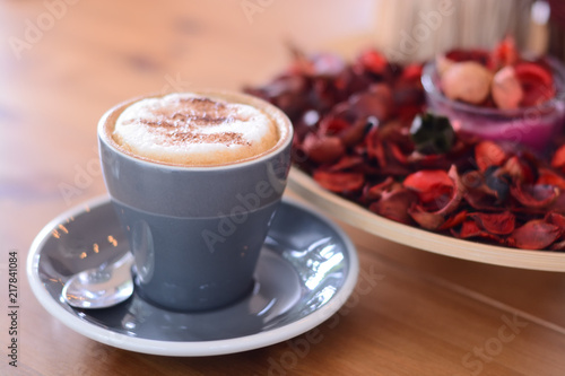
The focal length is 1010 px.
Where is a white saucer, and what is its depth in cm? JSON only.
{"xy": [249, 323], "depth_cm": 43.8}
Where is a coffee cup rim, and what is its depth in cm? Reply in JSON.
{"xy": [219, 94], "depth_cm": 47.1}
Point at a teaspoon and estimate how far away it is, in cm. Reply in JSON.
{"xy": [101, 285], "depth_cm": 44.5}
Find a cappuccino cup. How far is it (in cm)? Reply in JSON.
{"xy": [196, 190], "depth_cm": 40.8}
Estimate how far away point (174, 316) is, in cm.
44.2
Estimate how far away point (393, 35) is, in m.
0.703
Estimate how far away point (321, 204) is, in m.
0.481
